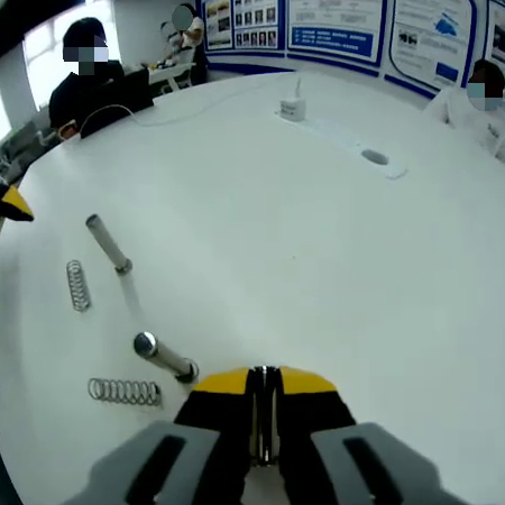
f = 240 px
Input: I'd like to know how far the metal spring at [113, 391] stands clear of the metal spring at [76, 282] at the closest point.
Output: about 6.0 cm
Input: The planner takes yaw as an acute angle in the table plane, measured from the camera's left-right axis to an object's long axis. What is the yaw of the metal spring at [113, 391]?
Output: about 7°
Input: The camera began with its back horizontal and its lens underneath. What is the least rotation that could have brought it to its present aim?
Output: about 38°
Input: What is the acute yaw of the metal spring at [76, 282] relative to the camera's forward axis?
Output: about 31°
